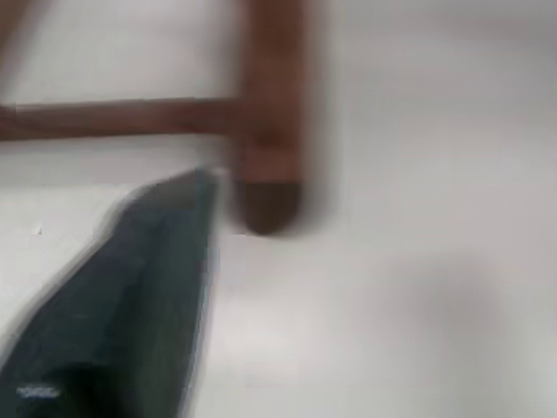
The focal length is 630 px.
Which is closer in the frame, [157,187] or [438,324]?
[157,187]

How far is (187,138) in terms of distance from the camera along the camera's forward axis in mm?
169

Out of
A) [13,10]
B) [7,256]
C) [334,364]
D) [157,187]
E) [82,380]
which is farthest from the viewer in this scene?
[13,10]

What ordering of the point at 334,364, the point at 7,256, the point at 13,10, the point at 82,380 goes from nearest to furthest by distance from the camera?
the point at 82,380, the point at 334,364, the point at 7,256, the point at 13,10

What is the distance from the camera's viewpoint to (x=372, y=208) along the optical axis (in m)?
0.149

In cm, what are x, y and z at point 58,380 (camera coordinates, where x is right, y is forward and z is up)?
(-2.1, 6.5, -1.7)

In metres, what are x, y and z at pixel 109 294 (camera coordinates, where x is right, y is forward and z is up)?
(-0.018, 0.070, -0.009)

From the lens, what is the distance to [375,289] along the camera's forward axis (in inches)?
5.21

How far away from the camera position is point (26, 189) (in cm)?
16.3

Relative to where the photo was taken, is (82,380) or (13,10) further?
(13,10)

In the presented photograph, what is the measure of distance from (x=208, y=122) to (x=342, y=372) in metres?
0.079

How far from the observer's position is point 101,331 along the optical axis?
0.067 meters

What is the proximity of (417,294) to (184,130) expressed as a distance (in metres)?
0.078

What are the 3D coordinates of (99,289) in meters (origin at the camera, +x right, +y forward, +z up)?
(-0.019, 0.071, -0.009)

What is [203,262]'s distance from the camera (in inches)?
3.73

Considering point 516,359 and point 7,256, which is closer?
point 516,359

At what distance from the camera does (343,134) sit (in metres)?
0.166

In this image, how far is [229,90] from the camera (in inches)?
7.12

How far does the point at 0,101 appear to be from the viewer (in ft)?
0.618

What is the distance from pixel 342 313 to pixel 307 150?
0.136 ft

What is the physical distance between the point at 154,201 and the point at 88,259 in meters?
0.015

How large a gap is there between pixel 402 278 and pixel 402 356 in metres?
0.019
